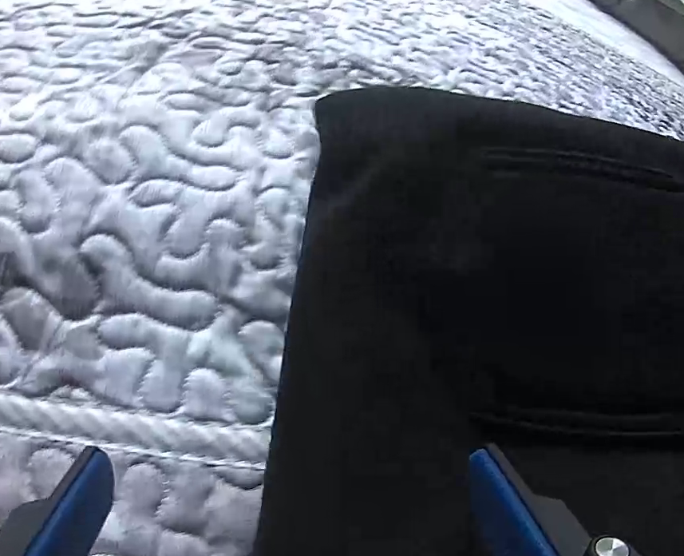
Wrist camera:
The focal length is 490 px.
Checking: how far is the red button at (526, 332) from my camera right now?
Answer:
I can't tell, because I don't see any red button.
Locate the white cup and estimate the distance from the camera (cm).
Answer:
This image doesn't seem to have a white cup in it.
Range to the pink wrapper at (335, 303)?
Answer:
I don't see a pink wrapper.
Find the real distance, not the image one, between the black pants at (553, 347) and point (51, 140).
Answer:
I'd say 23.8 centimetres.
